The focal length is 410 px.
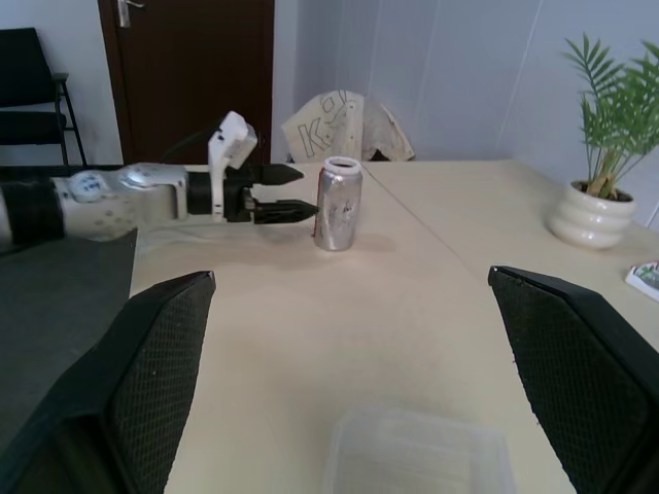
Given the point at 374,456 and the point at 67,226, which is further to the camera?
the point at 67,226

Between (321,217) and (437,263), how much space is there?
155 mm

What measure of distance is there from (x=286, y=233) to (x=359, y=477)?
0.322 m

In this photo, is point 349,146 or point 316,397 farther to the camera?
point 349,146

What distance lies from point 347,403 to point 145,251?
28.3 centimetres

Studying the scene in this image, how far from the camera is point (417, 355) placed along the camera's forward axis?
1.193 feet

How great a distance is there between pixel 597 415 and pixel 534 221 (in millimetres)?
656

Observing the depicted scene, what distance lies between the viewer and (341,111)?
5.049ft

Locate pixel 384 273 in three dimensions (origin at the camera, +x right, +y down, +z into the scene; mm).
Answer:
(69, 34, 473)

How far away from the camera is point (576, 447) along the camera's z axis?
0.069 m

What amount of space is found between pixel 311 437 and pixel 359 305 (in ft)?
0.528

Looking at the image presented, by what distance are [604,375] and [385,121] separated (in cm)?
137.7

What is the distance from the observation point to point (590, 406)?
0.218 ft

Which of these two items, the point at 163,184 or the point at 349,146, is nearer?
the point at 163,184

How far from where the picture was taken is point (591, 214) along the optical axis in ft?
1.836

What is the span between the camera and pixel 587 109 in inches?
22.43

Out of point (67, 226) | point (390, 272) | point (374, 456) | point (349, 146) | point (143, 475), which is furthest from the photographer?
point (349, 146)

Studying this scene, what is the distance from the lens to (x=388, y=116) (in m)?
1.372

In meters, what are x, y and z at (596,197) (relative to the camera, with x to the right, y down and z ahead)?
(0.392, -0.067, 0.581)

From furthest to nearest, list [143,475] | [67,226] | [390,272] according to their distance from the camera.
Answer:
[390,272] → [67,226] → [143,475]

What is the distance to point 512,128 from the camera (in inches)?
36.72

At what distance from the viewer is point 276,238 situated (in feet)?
1.673

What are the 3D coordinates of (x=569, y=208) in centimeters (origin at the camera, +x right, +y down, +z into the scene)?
(35.3, -5.1, 58.1)
